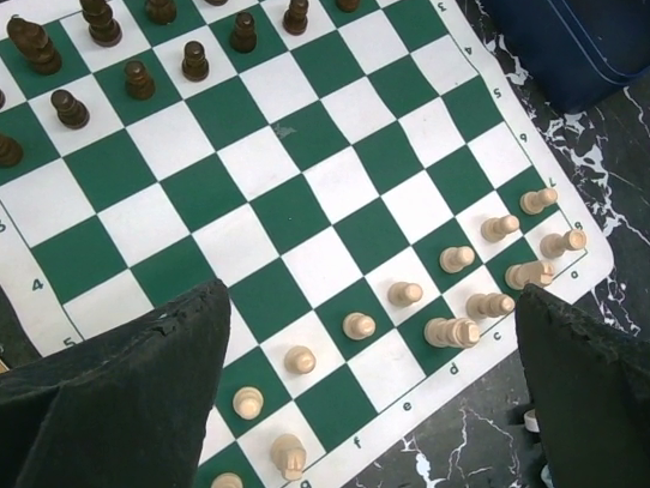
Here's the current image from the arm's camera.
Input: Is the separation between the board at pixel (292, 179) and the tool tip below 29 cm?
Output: Yes.
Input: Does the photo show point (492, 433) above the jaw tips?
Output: No.
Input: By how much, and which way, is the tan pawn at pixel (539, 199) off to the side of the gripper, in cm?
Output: About 10.9 cm to the right.
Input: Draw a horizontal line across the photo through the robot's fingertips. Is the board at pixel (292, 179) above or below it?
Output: The board at pixel (292, 179) appears above the robot's fingertips in the photo.
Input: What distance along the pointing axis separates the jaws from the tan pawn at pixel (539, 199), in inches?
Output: 6.1 in along the approach axis.
